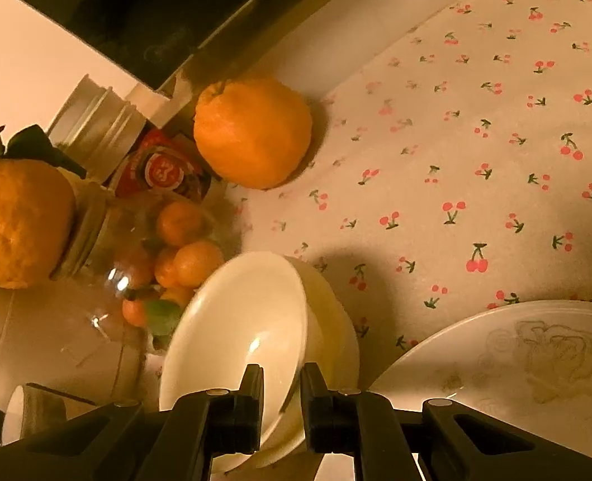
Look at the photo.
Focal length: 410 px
Q1. What's the length of the vector from the surface at (508, 298) to the plate @ (558, 380)?
A1. About 59 millimeters

